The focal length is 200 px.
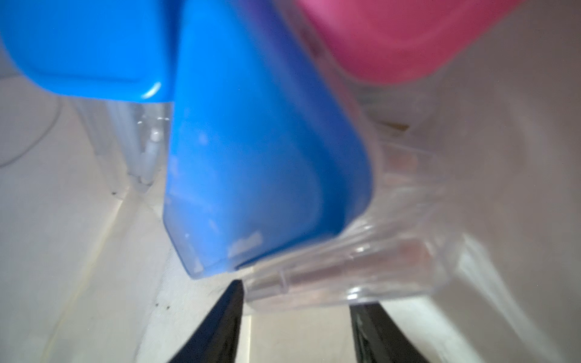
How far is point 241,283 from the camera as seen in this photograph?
93 millimetres

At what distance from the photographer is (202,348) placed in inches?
2.42

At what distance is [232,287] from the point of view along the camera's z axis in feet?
0.29

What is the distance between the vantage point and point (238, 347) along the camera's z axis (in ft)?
0.47

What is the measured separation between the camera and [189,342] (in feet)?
0.21
